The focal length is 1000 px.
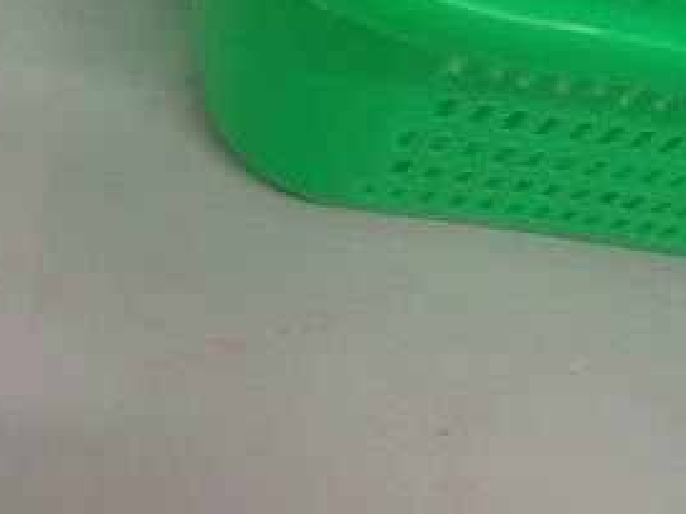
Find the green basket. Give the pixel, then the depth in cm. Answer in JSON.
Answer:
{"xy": [621, 41], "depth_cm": 15.6}

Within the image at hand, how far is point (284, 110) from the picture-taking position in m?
0.209

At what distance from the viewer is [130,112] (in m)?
0.244

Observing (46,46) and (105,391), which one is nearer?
(105,391)

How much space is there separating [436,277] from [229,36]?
0.078 m

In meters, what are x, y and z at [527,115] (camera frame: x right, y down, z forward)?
(0.036, -0.027, 0.198)

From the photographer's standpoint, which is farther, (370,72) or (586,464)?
(586,464)

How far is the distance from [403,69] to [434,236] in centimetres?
7.5

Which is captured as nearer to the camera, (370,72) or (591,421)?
(370,72)

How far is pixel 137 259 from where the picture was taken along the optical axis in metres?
0.222

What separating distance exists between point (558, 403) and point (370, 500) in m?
0.057

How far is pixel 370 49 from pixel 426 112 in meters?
0.022

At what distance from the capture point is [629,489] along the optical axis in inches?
9.00

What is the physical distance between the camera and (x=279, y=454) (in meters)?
0.206

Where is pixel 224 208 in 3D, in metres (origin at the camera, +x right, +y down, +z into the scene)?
(-0.028, -0.011, 0.237)

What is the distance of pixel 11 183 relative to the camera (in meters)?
0.223

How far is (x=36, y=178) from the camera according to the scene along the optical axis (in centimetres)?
22.6

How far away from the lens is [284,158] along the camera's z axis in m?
0.224
